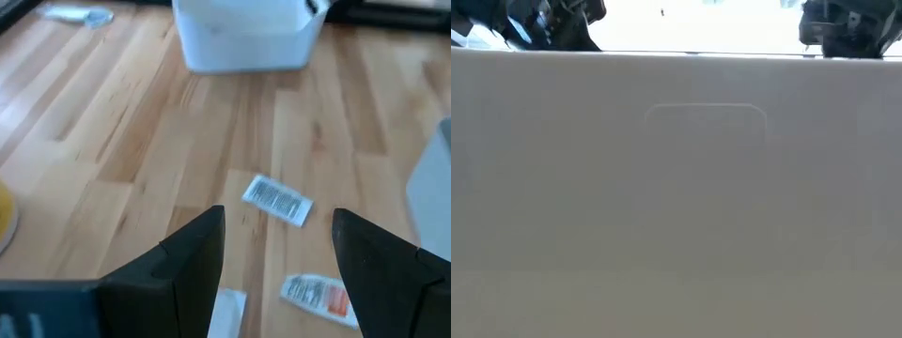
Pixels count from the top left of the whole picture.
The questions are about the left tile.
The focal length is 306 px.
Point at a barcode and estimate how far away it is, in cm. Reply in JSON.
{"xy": [277, 199], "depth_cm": 29.5}
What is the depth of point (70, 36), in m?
0.459
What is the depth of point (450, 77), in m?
0.453
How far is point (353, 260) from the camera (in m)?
0.090
